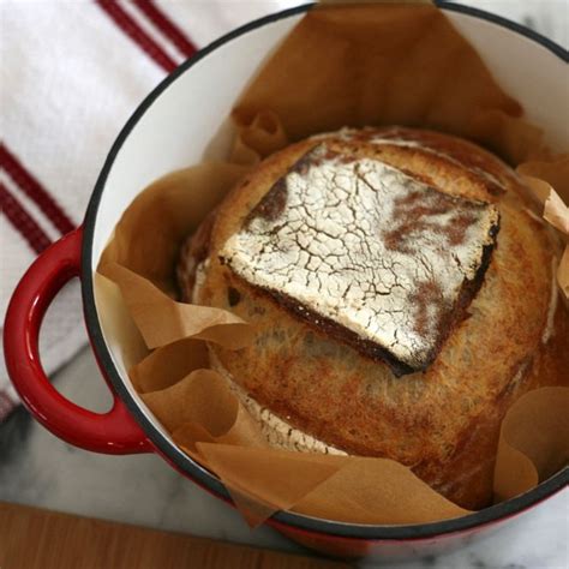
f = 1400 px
[request] How wide is the round loaf of bread from the gripper's point of view?
[reply] 0.177 m
